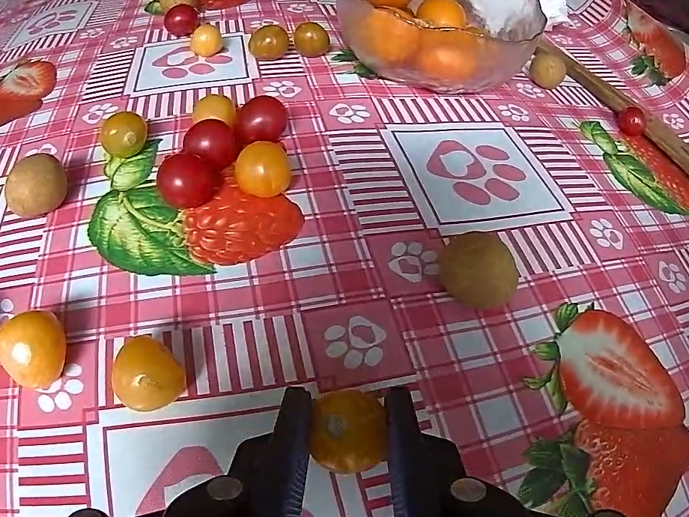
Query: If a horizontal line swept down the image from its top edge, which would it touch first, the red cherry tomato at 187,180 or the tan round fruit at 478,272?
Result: the red cherry tomato
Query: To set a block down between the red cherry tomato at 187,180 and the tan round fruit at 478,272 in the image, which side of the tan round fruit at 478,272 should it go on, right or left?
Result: left
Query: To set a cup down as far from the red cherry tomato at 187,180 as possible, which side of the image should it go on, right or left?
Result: right
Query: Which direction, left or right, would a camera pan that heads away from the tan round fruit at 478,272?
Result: left
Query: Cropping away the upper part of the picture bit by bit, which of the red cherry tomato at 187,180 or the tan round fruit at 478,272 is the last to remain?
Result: the tan round fruit
